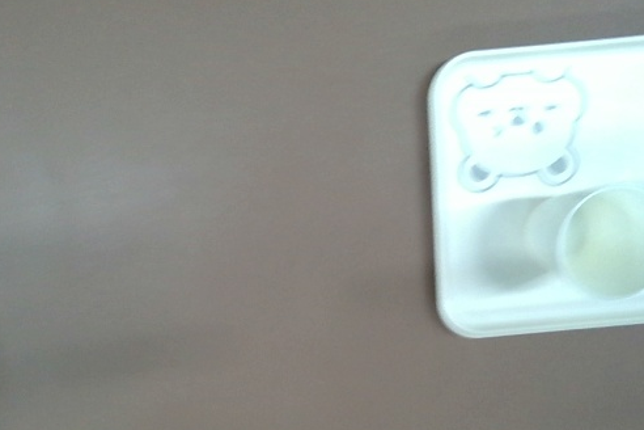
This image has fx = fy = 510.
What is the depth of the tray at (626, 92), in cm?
40.4
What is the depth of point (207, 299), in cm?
42.5
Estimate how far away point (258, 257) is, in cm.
41.7
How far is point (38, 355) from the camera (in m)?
0.437
